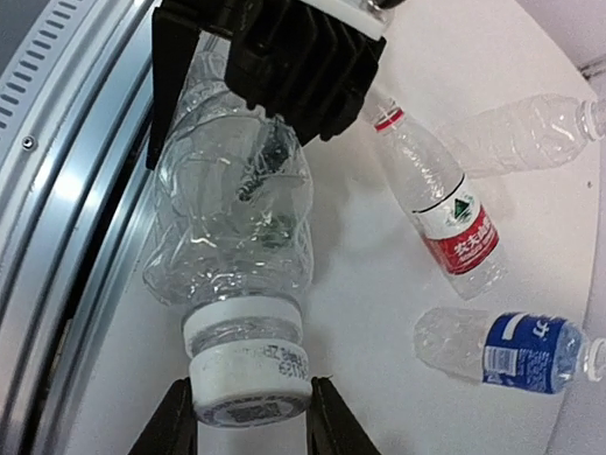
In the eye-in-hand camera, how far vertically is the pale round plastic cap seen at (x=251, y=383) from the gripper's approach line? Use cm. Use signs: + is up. 1.5
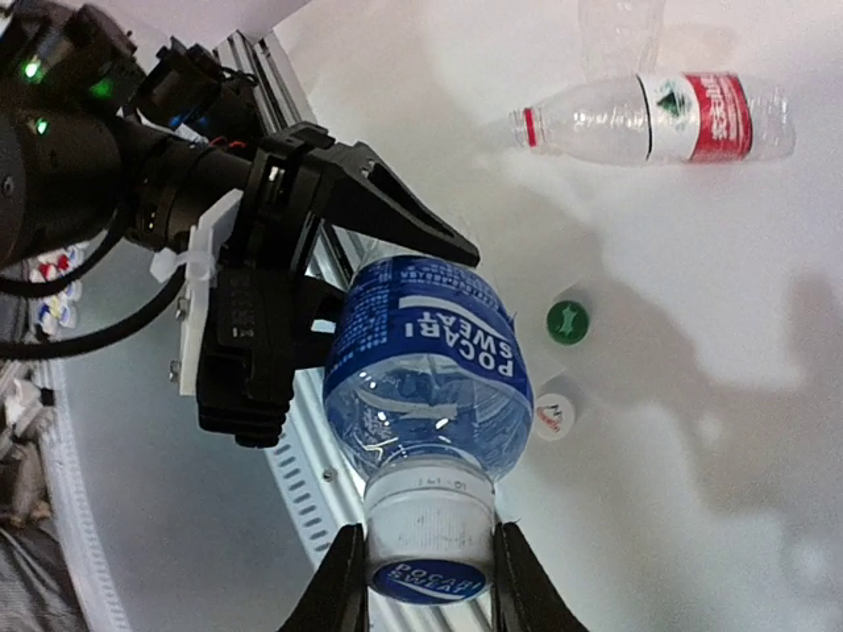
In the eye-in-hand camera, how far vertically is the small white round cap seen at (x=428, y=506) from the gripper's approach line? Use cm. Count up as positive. 1.5
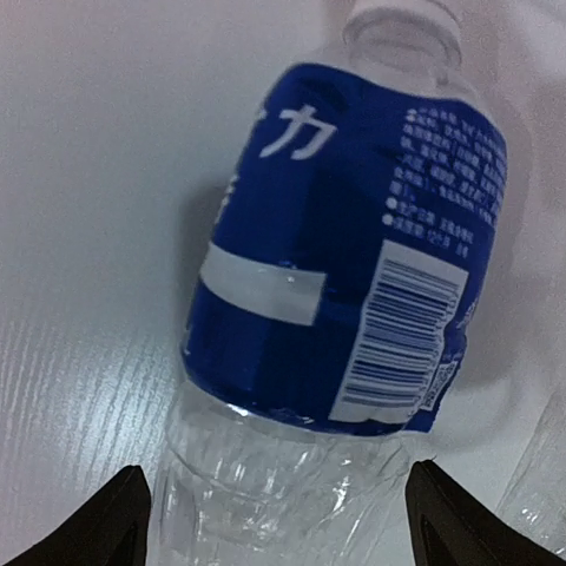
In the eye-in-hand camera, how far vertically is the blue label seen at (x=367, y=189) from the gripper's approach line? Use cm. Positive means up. 7.2
